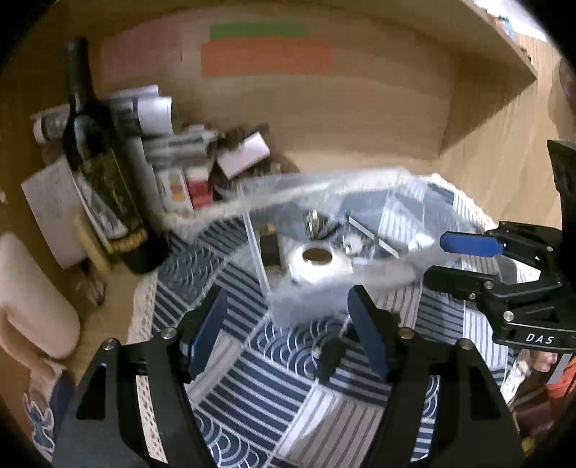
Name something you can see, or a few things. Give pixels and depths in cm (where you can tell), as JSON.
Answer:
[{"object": "clear plastic storage box", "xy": [324, 223]}, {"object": "flat grey strip", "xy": [374, 238], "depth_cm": 28.7}, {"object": "brown core", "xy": [319, 261], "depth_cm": 21.5}, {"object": "dark glass wine bottle", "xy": [101, 173]}, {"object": "small dark rectangular block", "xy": [269, 245], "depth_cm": 27.0}]

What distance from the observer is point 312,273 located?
0.21 meters

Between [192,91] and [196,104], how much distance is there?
24 millimetres

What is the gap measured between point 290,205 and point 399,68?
34.3cm

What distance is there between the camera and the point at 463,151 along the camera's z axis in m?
0.36

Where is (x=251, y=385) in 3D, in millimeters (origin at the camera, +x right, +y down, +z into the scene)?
(-32, 130, 156)

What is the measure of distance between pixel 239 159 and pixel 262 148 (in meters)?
0.04

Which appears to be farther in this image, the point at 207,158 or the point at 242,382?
the point at 207,158

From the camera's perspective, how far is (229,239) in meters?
0.27

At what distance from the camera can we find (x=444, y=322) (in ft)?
0.64

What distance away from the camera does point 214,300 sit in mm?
98

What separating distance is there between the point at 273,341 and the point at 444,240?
177mm

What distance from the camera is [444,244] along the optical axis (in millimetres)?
156

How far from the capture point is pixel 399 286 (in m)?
0.23

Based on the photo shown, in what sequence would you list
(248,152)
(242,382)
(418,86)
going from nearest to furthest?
(242,382) → (248,152) → (418,86)

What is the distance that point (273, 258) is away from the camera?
0.841 feet

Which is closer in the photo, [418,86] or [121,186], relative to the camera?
[121,186]

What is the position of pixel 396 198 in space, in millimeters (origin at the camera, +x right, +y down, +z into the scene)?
(183, -59, 339)
